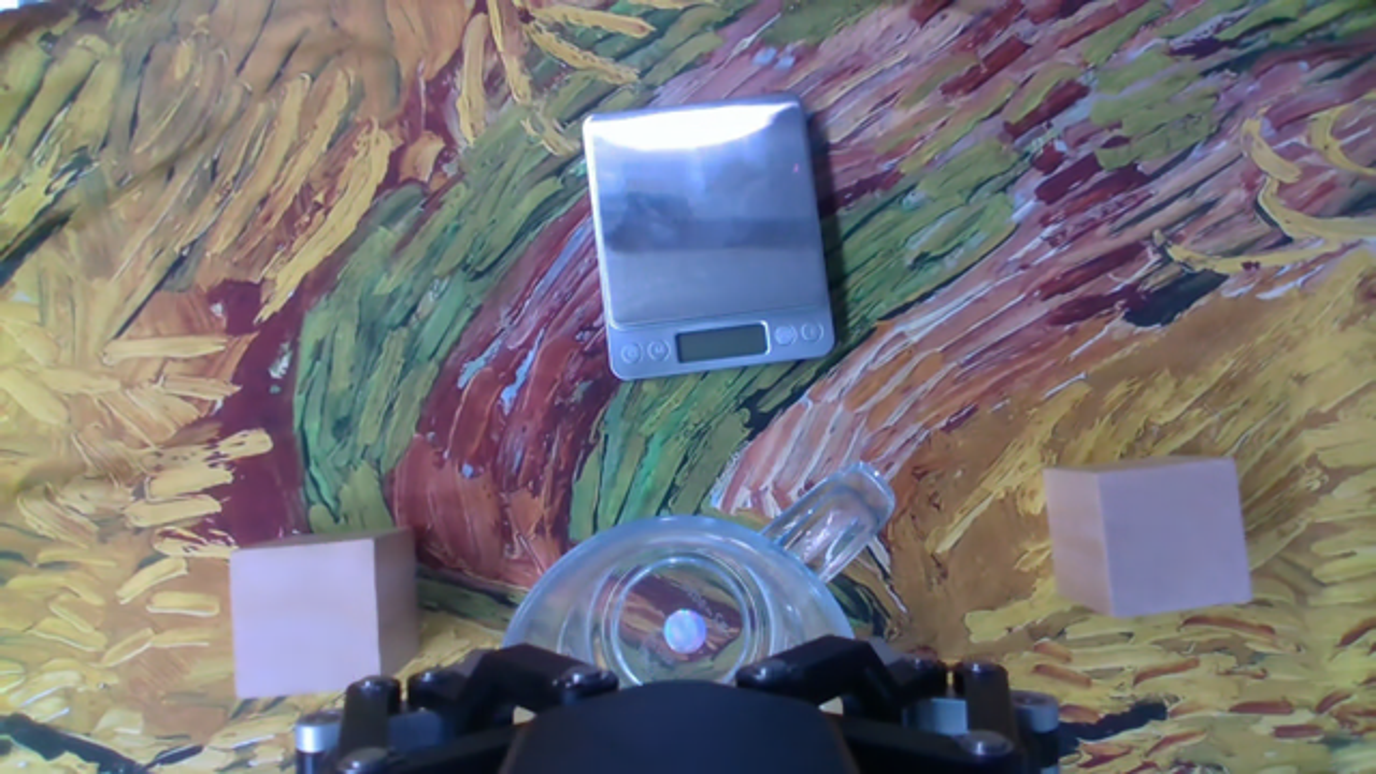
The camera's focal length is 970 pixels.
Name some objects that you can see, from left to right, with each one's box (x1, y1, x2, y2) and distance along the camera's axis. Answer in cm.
wooden cube: [230, 529, 419, 699]; 39.4 cm
silver digital scale: [585, 95, 834, 381]; 45.3 cm
wooden cube: [1045, 458, 1251, 617]; 40.3 cm

